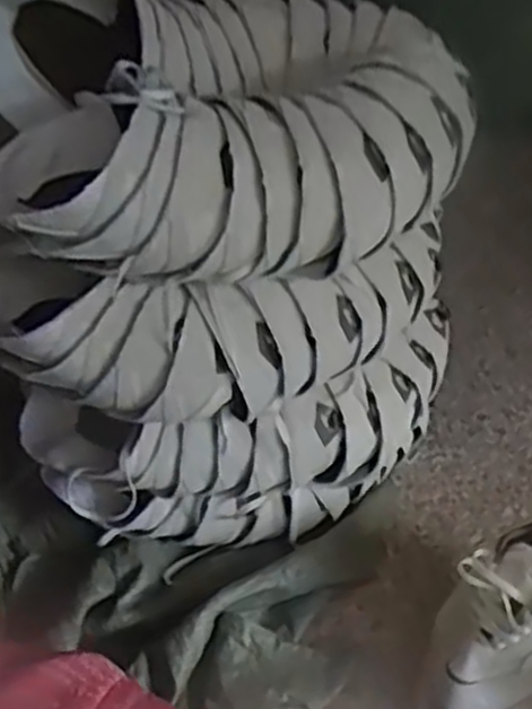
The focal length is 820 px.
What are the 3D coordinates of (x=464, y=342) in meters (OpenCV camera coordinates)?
(0.296, -0.016, 1.226)

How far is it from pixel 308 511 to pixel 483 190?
2.666 ft

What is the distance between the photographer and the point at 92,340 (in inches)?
30.51

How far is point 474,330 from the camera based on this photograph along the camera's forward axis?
1.246 metres

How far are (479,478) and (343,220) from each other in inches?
18.35

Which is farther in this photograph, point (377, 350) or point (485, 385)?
point (485, 385)

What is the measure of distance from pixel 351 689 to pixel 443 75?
1.982 ft

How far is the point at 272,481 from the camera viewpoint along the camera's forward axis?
2.876ft

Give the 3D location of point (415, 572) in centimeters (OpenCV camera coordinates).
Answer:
(18.0, 26.3, 95.4)

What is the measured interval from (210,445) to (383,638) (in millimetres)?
303

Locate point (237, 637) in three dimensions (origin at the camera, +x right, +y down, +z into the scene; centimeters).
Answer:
(-3.4, 30.2, 84.9)

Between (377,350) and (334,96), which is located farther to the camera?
(377,350)

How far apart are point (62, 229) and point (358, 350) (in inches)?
11.15

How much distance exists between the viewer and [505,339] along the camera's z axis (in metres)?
1.237

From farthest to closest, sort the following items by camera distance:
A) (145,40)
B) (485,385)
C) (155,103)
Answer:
1. (485,385)
2. (145,40)
3. (155,103)

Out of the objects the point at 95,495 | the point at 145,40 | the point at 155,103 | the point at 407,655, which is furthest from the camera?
the point at 95,495

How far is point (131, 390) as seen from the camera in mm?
780

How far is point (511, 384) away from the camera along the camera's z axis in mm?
1176

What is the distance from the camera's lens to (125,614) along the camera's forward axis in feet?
2.920

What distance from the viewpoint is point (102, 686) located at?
0.324m

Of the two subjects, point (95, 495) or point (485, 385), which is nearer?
point (95, 495)

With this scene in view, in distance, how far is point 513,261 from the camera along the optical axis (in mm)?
1368
